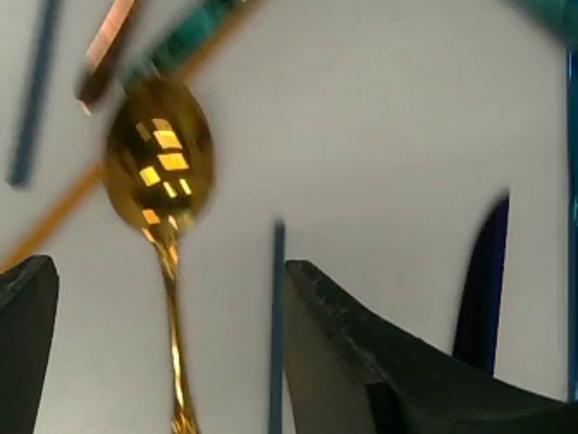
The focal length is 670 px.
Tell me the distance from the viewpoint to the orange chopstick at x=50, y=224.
Roughly 25.0 cm.
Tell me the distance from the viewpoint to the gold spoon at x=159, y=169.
Roughly 23.1 cm.
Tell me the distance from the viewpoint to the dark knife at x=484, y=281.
Roughly 29.9 cm.
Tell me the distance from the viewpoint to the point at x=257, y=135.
Roughly 26.5 cm.
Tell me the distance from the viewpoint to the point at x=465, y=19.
Roughly 27.9 cm.
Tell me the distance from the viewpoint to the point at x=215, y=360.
Roughly 27.6 cm.
